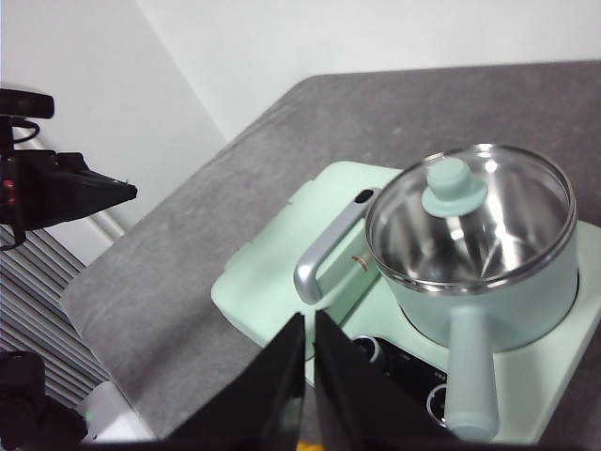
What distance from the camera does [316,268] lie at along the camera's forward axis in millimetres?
402

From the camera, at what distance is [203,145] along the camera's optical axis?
5.384ft

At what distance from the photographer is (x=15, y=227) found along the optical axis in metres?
0.341

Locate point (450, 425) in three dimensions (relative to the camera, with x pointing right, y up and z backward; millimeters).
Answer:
(85, -120, -253)

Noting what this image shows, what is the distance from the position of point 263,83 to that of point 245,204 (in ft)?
2.004

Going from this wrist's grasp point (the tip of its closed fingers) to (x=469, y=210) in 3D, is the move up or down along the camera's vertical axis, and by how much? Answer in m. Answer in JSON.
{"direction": "up", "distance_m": 0.039}

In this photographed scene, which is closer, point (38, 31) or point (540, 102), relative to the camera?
point (540, 102)

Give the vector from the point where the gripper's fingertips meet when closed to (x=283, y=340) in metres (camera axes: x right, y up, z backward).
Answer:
(-0.007, 0.002, 0.022)

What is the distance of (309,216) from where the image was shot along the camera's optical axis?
20.07 inches

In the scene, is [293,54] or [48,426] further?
[293,54]

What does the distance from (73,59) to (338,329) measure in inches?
58.12

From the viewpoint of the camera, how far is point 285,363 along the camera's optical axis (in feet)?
0.296

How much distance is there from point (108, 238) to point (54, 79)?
53.5 centimetres

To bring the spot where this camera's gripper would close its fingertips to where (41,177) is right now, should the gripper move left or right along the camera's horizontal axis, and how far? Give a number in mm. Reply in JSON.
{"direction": "left", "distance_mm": 211}

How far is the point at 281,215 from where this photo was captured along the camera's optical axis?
540 mm

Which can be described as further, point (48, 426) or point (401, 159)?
point (401, 159)

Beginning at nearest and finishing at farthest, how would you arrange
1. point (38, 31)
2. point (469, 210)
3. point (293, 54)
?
1. point (469, 210)
2. point (293, 54)
3. point (38, 31)

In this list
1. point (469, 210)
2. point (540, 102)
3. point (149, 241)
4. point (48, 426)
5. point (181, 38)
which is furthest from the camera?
point (181, 38)

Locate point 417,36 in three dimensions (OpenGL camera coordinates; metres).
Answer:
(0.210, 0.361, -0.818)

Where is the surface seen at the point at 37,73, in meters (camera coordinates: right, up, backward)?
(-0.788, 0.438, -1.235)

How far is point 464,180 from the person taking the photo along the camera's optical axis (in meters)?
0.311

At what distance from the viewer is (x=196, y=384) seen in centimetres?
51.8

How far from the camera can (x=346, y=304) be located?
1.374ft

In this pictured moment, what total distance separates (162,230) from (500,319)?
68.0cm

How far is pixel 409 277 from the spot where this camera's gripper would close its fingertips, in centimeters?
20.4

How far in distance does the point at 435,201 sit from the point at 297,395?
251mm

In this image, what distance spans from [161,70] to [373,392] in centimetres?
158.3
